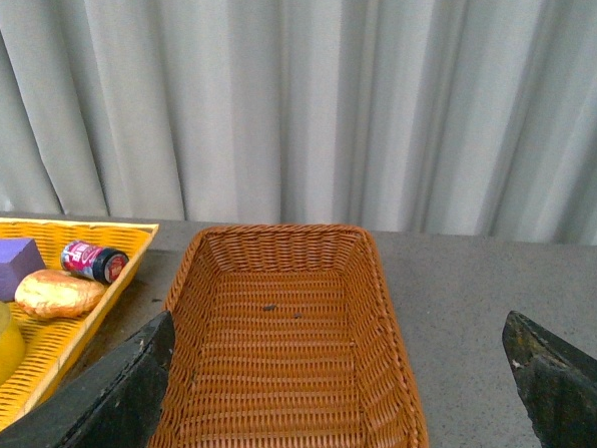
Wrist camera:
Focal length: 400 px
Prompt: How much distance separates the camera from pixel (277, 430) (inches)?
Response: About 14.0 in.

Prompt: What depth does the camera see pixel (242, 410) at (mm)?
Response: About 372 mm from the camera.

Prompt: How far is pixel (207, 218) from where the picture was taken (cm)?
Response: 73.0 cm.

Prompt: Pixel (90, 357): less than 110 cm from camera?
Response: yes

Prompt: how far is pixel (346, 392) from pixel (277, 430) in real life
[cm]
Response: ~7.7 cm

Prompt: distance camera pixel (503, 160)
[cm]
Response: It's 62.7 cm away.

